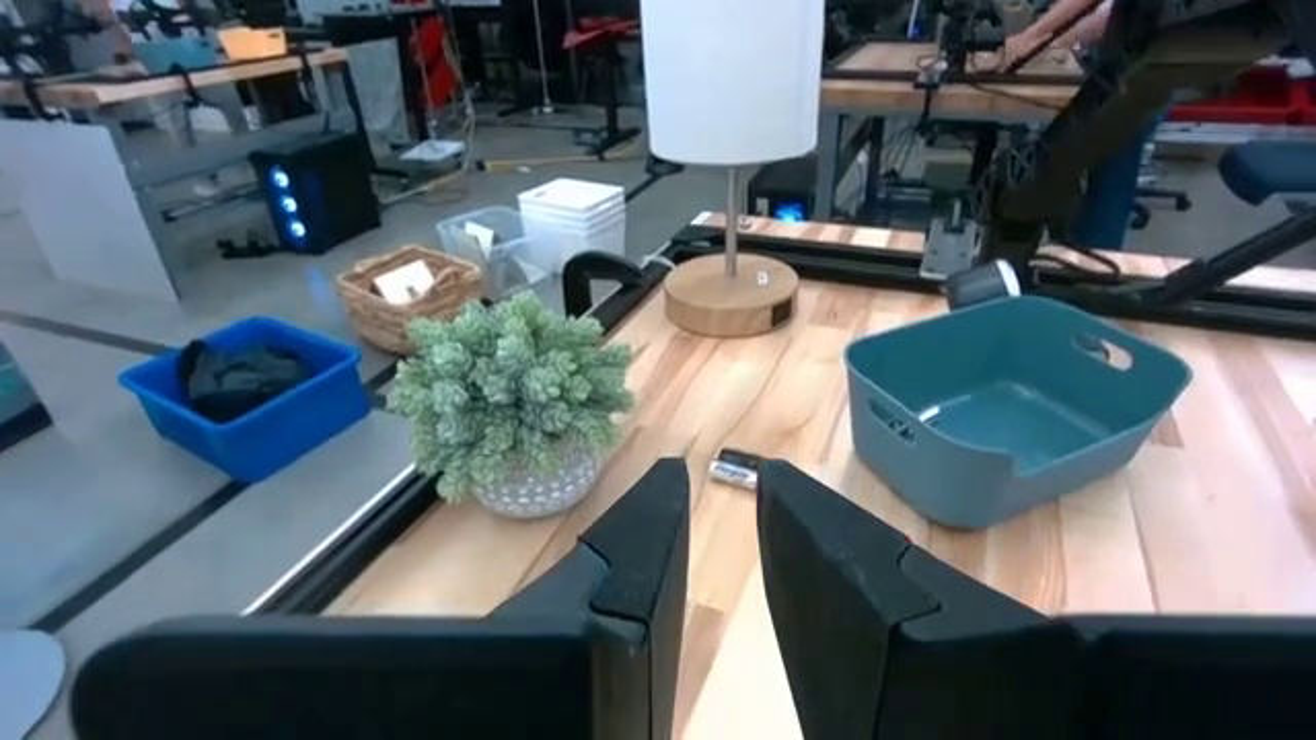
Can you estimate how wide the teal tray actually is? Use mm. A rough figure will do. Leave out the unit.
220
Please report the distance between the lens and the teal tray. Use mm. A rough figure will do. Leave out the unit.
536
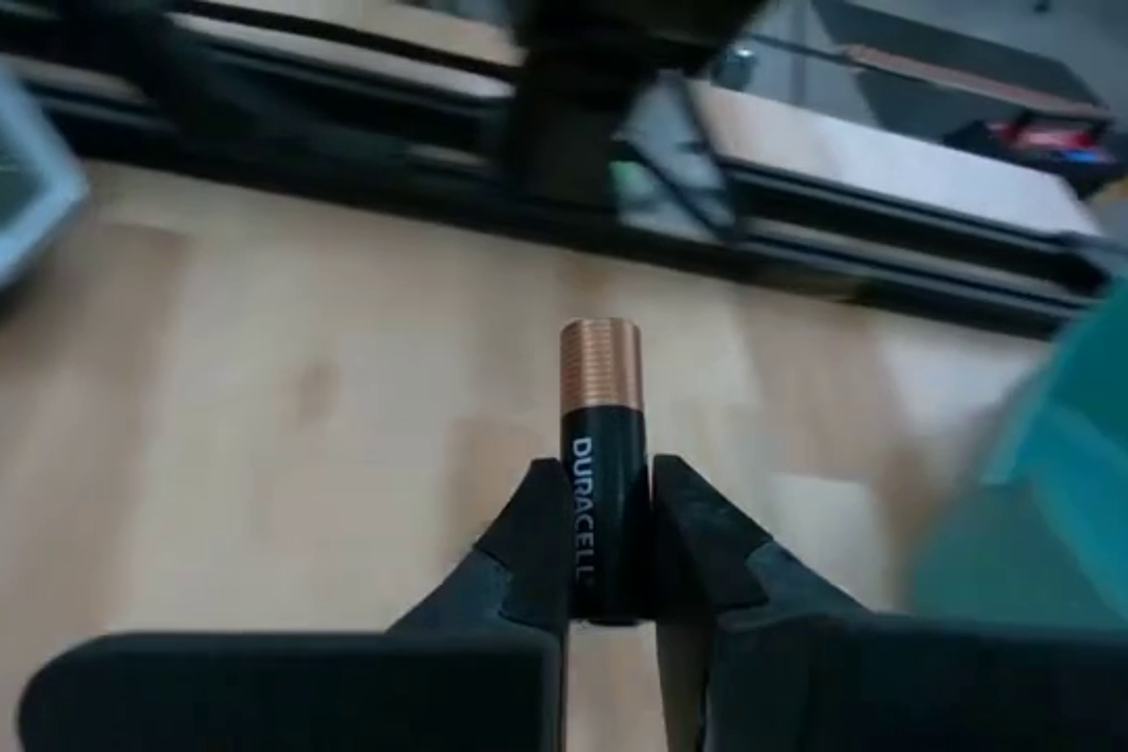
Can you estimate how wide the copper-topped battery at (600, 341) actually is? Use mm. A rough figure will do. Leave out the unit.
13
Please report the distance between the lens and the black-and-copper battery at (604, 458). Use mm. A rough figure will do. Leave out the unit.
99
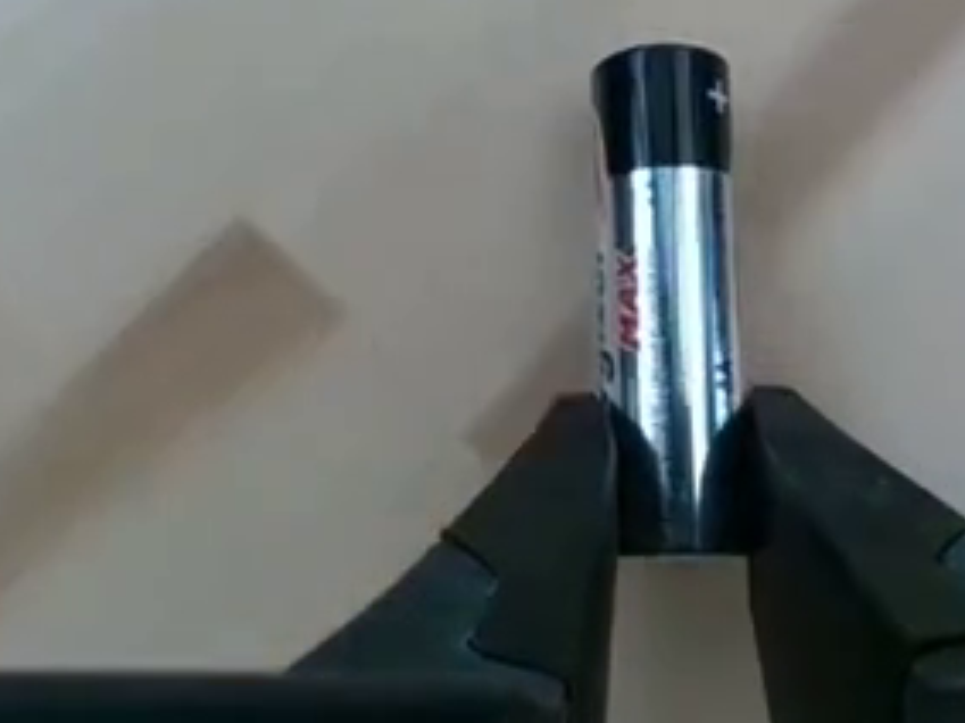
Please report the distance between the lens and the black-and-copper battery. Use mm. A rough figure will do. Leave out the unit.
104
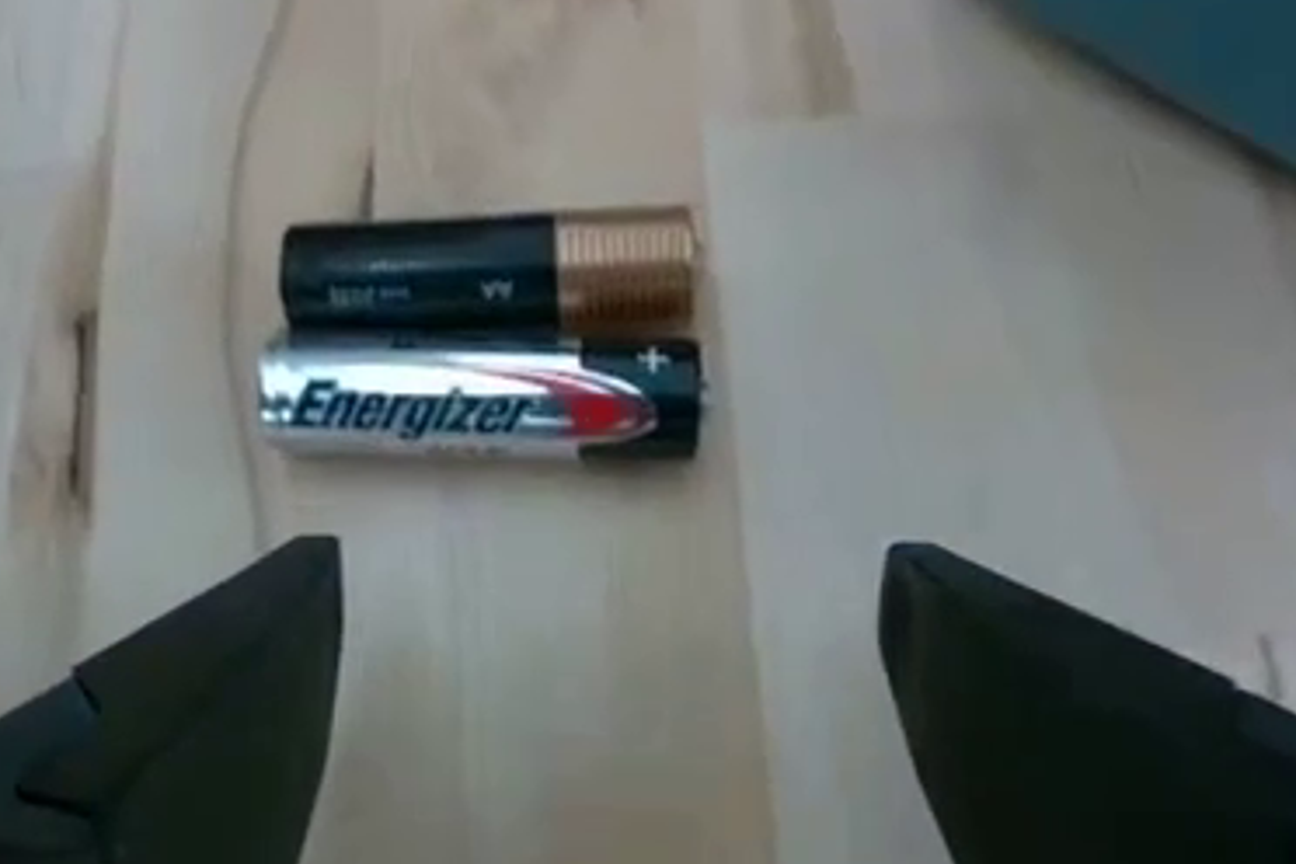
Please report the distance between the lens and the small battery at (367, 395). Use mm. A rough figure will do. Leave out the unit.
126
